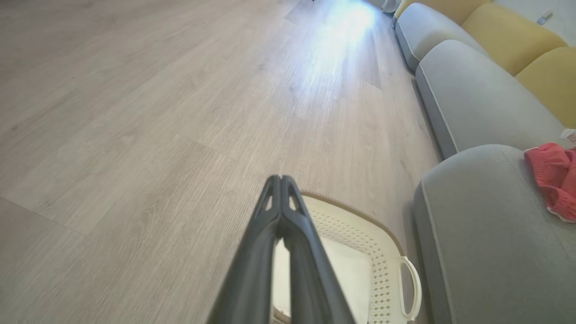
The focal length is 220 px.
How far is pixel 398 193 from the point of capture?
79.5 centimetres

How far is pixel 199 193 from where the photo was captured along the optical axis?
53.5 centimetres

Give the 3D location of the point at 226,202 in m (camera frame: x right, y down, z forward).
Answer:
(-0.148, 0.119, 0.545)

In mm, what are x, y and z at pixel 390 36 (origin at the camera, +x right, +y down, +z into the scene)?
(1066, -1202, 2198)

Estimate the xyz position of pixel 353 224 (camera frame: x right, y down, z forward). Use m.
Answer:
(0.151, 0.158, 0.490)

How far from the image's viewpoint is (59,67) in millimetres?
614

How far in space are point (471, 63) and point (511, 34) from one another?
96.3 cm

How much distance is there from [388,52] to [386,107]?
935 millimetres

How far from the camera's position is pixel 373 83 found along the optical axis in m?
1.326

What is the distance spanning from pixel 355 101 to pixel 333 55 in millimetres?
461

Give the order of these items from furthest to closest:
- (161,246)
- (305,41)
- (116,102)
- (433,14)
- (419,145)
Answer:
(433,14) → (305,41) → (419,145) → (116,102) → (161,246)

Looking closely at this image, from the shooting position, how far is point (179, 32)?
0.927m

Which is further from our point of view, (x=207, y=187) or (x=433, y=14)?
(x=433, y=14)

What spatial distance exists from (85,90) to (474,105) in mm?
1438

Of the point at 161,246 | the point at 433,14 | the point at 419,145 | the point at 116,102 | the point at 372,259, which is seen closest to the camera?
the point at 161,246

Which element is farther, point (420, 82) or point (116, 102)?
point (420, 82)

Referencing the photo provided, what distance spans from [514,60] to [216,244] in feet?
7.190

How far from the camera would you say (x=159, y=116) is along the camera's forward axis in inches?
24.85

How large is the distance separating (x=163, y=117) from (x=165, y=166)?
0.175 metres

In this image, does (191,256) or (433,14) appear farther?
(433,14)

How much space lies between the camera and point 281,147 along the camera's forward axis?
2.381ft

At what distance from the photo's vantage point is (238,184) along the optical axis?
1.926 ft

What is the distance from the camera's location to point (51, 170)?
0.450m
